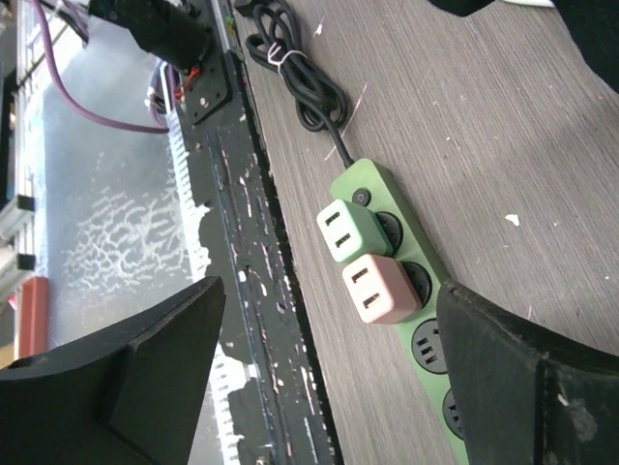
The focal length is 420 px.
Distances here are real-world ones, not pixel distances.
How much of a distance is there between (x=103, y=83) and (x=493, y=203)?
26.02 inches

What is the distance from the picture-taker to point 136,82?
25.05 inches

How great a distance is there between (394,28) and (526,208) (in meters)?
0.205

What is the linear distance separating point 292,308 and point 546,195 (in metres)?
0.231

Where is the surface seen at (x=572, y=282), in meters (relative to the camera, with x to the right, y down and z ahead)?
(0.168, 0.032, 0.255)

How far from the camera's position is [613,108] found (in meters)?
0.257

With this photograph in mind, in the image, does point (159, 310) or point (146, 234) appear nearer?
point (159, 310)

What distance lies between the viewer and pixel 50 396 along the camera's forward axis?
0.063m

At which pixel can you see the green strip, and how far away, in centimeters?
(418,309), 27.4 centimeters

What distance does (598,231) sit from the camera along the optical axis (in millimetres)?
251

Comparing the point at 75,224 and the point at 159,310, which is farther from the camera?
the point at 75,224

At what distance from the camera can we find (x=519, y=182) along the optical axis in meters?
0.285

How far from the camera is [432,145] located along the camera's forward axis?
0.330 metres

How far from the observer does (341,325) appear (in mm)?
354

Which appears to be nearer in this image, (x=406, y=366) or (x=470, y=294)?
(x=470, y=294)

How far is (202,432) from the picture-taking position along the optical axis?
42.7 cm

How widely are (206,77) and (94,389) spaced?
19.69 inches

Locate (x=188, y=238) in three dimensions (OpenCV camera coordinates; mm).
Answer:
(-139, 8, 494)
